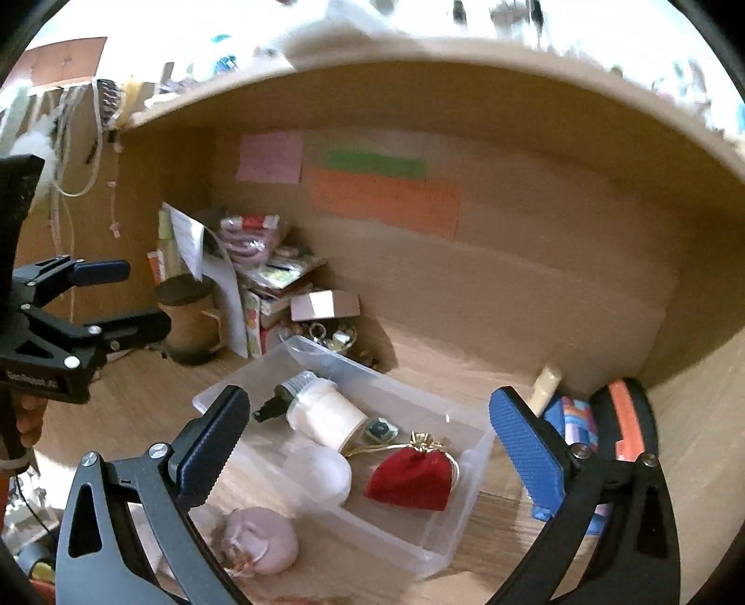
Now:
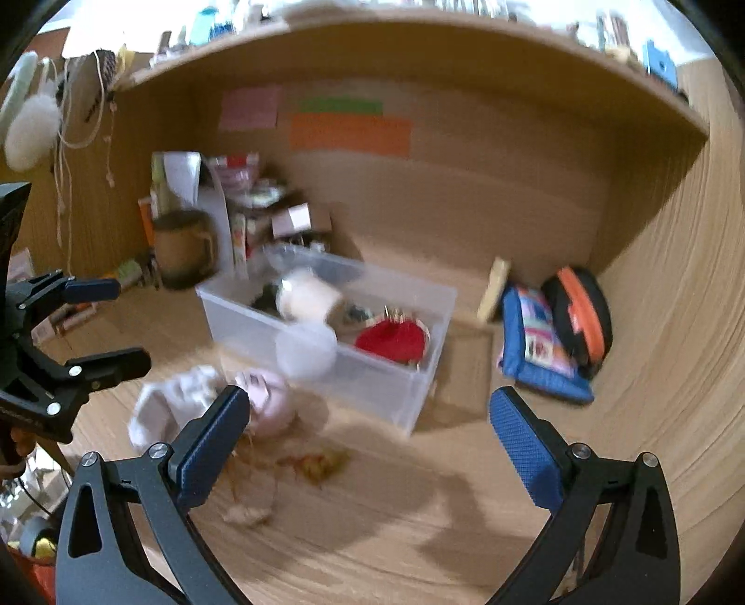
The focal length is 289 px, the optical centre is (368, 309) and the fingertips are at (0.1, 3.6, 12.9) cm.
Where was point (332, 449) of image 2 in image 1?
[337, 594]
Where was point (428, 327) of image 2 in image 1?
[458, 459]
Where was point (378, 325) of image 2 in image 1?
[402, 452]
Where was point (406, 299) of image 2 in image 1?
[438, 419]
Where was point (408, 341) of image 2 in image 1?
[434, 475]
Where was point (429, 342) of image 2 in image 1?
[457, 477]
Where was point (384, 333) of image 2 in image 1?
[408, 463]
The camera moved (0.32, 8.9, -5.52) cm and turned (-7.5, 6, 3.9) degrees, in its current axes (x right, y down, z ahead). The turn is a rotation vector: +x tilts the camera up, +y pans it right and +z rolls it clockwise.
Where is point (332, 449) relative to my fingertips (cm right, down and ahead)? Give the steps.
Same point in image 1: (337, 594)
Lens distortion: too large to triangulate
Estimated depth ≈ 22.6 cm
Right of the camera ≈ -3.1 cm
Down from the camera ≈ 12.0 cm
From the fingertips = (right, down, depth) - fingertips = (-3.1, 12.0, 22.6) - (0.1, 3.6, 12.9) = (-3.2, 8.4, 9.7) cm
Between the fingers? no
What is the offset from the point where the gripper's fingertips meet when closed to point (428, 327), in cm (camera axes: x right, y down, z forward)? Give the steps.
Same point in image 1: (458, 459)
Lens distortion: too large to triangulate
Estimated depth ≈ 37.2 cm
Right of the camera ≈ 7.9 cm
Down from the camera ≈ 2.4 cm
From the fingertips = (right, down, depth) - fingertips = (7.9, 2.4, 37.2) - (0.1, 3.6, 12.9) = (7.8, -1.2, 24.3) cm
Between the fingers? no
